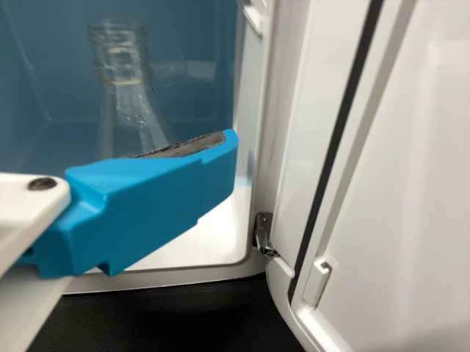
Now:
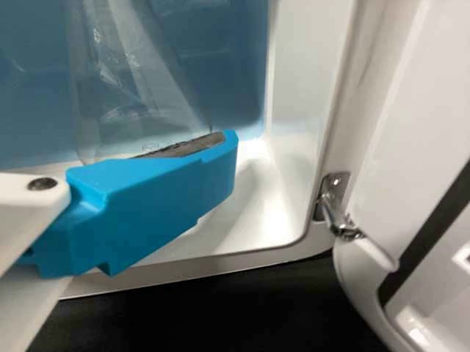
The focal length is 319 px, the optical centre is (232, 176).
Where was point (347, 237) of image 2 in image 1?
[269, 255]
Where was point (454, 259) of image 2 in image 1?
[315, 264]
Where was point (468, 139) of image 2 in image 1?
[310, 198]
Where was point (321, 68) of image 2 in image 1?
[253, 151]
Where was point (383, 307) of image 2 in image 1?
[290, 304]
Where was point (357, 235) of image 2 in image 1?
[275, 255]
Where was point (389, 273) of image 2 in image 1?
[291, 279]
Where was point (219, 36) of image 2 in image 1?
[206, 107]
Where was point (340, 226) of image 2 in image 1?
[265, 247]
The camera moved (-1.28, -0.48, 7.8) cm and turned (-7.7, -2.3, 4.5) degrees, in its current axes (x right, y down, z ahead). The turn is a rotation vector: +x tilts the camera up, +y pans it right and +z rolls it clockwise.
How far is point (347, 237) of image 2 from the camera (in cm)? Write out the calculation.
Same point in image 1: (269, 255)
Lens distortion: small
With the camera's turn undone = (269, 255) rotated by (7.7, 2.3, -4.5) degrees = (285, 208)
Disparity in x = 285 - 347 = -62 px
Pixels from centre = 285 - 232 = 53 px
Depth = (focal length × move right - pixels from centre × move ahead) / disparity = (319 × (-1.28) - 53 × 7.8) / (-62) = (-408.32 - 413.4) / (-62) = -821.72 / (-62) = 13.3 cm
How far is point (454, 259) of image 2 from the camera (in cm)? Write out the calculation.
Same point in image 1: (315, 264)
Lens distortion: small
With the camera's turn undone = (315, 264) rotated by (7.7, 2.3, -4.5) degrees = (331, 213)
Disparity in x = 331 - 454 = -123 px
Pixels from centre = 331 - 232 = 99 px
Depth = (focal length × move right - pixels from centre × move ahead) / disparity = (319 × (-1.28) - 99 × 7.8) / (-123) = (-408.32 - 772.2) / (-123) = -1180.52 / (-123) = 9.6 cm
